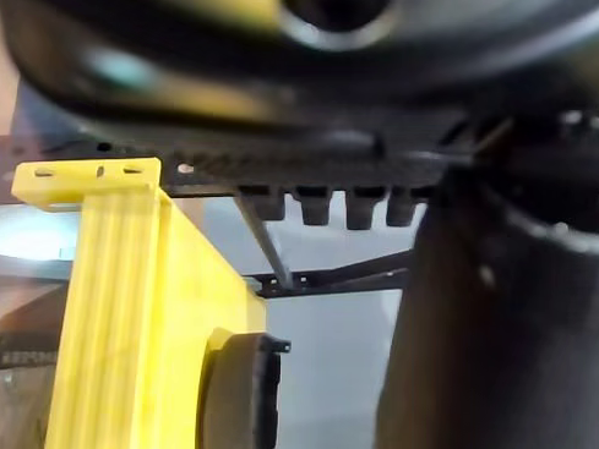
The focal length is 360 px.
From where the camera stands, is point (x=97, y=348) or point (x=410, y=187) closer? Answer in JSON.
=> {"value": "point (x=410, y=187)"}
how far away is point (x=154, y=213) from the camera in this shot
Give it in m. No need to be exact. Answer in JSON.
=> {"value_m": 0.26}
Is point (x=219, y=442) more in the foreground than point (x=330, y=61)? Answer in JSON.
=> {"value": false}
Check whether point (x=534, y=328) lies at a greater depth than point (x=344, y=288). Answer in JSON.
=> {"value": false}
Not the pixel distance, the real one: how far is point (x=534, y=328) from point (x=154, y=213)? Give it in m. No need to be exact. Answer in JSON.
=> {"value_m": 0.25}
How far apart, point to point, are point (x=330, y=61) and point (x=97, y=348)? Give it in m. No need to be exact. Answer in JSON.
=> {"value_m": 0.24}
